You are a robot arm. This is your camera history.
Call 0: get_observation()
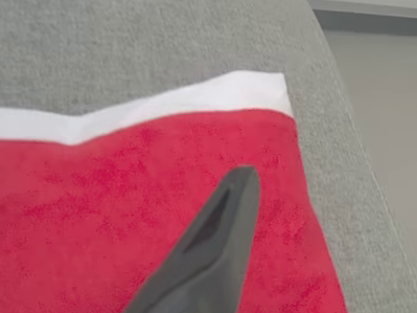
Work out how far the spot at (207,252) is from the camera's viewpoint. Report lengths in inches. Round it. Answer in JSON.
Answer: {"result_in": 3}
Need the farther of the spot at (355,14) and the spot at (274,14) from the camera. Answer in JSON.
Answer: {"result": "spot at (355,14)"}
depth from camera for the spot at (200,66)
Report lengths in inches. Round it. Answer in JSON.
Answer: {"result_in": 9}
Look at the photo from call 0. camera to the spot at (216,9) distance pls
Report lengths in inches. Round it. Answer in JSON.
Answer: {"result_in": 10}
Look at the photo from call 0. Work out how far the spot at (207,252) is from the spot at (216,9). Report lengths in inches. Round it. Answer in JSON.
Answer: {"result_in": 8}
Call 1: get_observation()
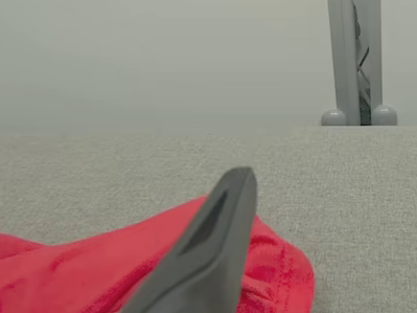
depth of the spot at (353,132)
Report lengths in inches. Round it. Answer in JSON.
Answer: {"result_in": 18}
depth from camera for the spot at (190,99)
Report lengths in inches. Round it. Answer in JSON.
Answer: {"result_in": 33}
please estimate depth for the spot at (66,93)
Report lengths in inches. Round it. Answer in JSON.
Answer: {"result_in": 35}
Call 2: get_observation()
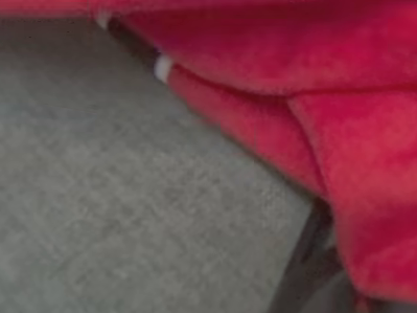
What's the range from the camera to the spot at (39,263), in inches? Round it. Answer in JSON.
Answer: {"result_in": 4}
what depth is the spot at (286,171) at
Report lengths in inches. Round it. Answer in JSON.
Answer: {"result_in": 4}
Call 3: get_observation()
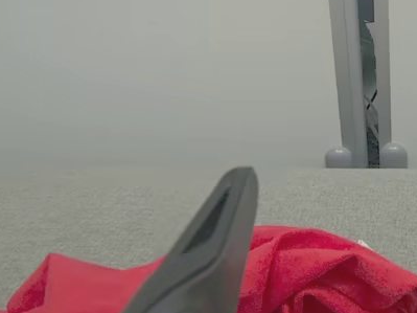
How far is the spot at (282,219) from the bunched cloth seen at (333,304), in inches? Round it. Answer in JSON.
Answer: {"result_in": 6}
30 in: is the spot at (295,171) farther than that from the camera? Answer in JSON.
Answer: {"result": false}
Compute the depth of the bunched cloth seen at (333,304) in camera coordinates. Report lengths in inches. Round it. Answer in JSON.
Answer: {"result_in": 8}
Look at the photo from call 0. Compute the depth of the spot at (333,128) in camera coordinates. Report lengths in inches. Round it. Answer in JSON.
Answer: {"result_in": 9}
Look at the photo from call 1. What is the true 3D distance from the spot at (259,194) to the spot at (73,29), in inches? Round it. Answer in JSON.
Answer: {"result_in": 21}
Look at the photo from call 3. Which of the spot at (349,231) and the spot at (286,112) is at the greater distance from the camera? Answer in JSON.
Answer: {"result": "spot at (286,112)"}
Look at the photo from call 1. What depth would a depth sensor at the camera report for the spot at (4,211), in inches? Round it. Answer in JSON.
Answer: {"result_in": 17}
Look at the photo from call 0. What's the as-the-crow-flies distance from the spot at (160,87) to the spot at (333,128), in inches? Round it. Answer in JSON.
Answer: {"result_in": 3}
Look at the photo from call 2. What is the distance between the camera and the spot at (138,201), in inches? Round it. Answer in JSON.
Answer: {"result_in": 4}
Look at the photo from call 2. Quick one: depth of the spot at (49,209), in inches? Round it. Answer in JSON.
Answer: {"result_in": 4}
